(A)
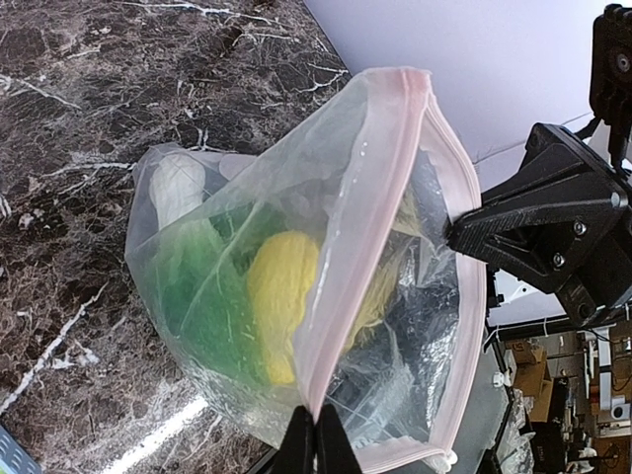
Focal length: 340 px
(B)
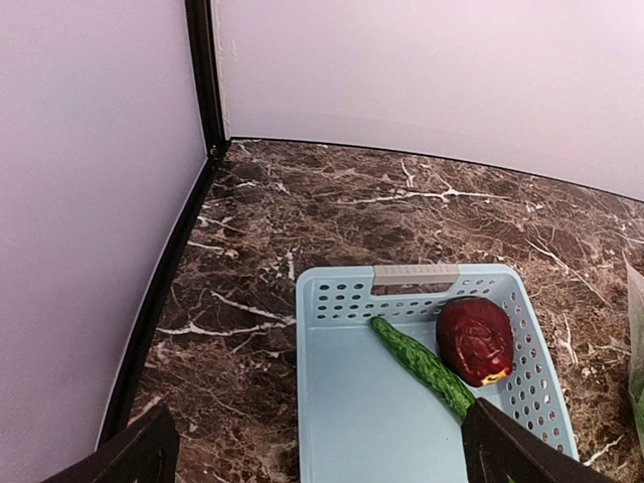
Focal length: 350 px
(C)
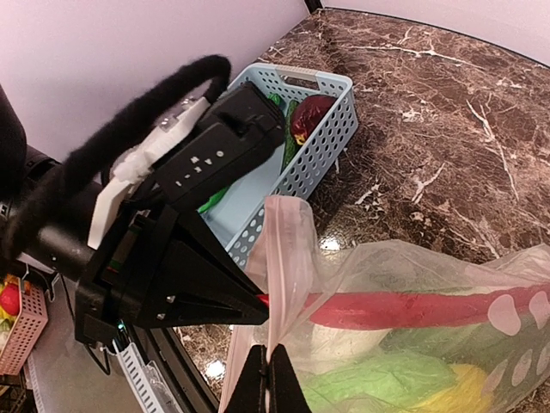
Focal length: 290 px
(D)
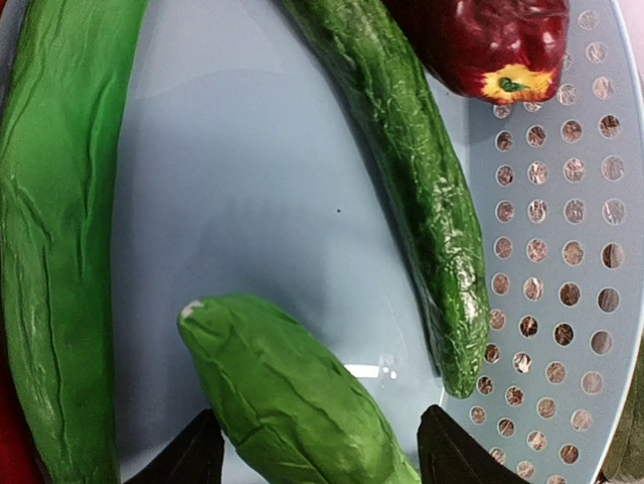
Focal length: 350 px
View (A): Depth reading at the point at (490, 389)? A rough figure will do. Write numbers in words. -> Seventy centimetres.
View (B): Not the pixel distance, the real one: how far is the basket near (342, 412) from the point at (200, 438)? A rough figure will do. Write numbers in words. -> Thirteen centimetres.
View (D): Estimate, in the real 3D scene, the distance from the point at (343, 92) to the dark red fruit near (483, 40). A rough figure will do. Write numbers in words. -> Five centimetres.
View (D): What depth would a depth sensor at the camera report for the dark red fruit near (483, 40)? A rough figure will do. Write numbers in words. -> Eight centimetres.
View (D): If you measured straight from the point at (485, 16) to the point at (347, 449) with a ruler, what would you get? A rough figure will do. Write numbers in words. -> Eleven centimetres.
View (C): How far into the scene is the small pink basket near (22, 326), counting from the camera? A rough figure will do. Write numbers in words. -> Forty-eight centimetres.
